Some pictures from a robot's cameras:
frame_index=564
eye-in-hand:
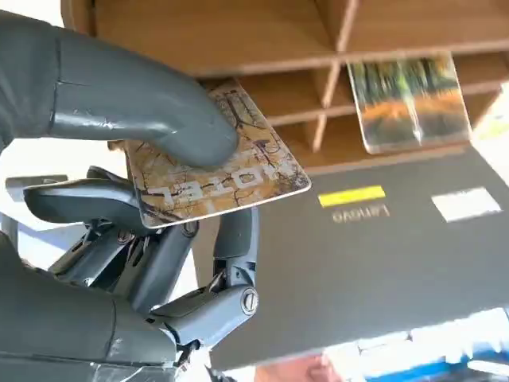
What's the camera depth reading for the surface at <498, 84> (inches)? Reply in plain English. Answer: It's about 7.3 in away.
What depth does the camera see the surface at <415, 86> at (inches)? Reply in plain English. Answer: The surface at <415, 86> sits about 6.5 in away.
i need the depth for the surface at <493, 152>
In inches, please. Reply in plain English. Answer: It's 25.7 in away.
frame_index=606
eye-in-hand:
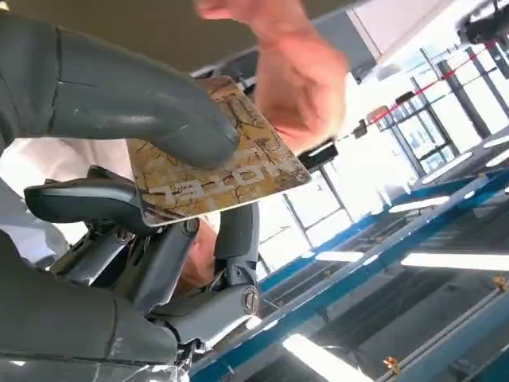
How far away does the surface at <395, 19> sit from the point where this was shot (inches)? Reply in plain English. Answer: The surface at <395, 19> sits about 23.5 in away.
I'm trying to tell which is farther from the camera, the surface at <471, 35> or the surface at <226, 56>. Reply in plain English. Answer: My answer is the surface at <471, 35>.
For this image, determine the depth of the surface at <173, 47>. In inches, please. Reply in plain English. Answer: Around 12.1 in.
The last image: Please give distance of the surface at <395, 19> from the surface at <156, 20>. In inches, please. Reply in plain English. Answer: I'd say 17.5 in.
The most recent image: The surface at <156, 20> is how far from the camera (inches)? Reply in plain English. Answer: The camera is 12.6 in from the surface at <156, 20>.
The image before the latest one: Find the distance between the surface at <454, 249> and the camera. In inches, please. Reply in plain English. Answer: Approximately 14.0 in.
